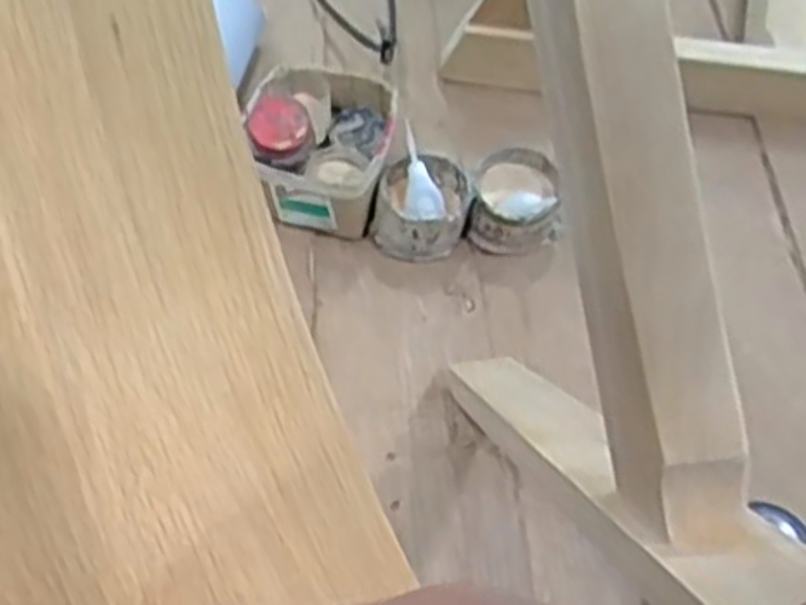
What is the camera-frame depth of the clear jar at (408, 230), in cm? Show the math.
Opposite edges: (423, 152), (423, 262)
Physical size parallel to the image plane ≈ 9.9 cm
Size in pixels = 262 - 152 = 110 px
Focal length ≈ 1000 px
Depth = focal length · physical size / size in pixels = 1000 · 9.9 / 110 = 90.0 cm
